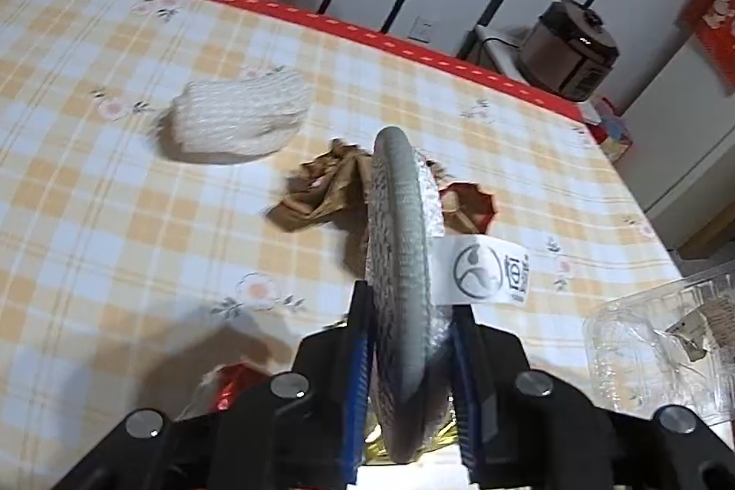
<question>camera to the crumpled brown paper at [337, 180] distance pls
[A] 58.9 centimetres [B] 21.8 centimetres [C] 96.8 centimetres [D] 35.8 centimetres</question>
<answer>D</answer>
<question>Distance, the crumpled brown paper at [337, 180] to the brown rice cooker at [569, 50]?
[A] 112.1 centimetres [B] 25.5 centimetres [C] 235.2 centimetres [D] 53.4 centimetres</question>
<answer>A</answer>
